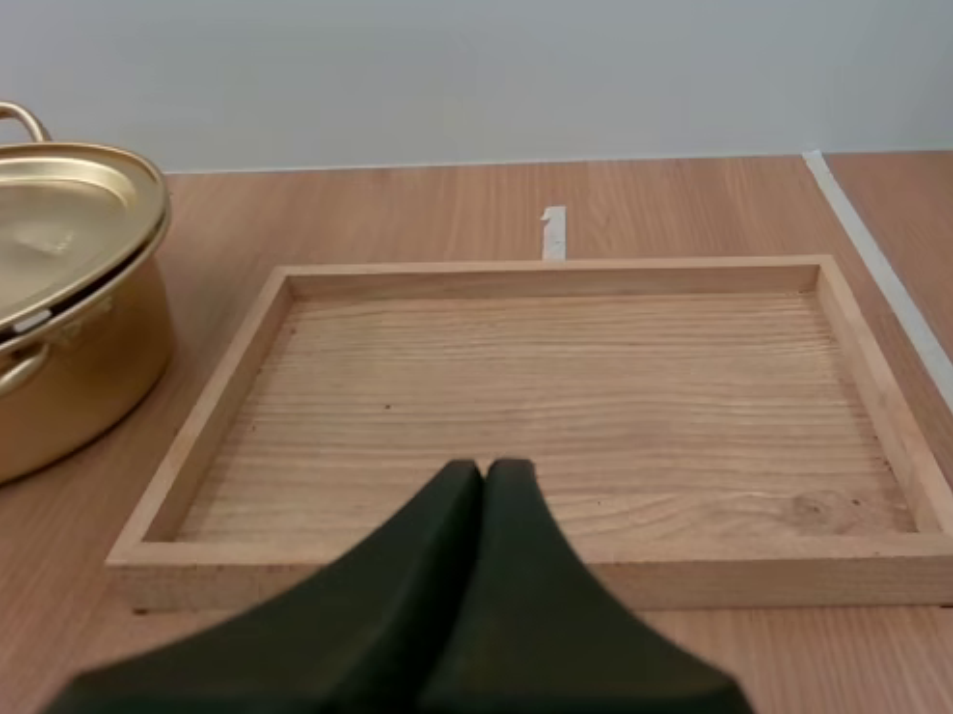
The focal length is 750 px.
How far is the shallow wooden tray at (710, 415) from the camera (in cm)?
26.1
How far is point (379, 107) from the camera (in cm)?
46.1
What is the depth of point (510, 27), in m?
0.43
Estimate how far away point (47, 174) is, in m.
0.34
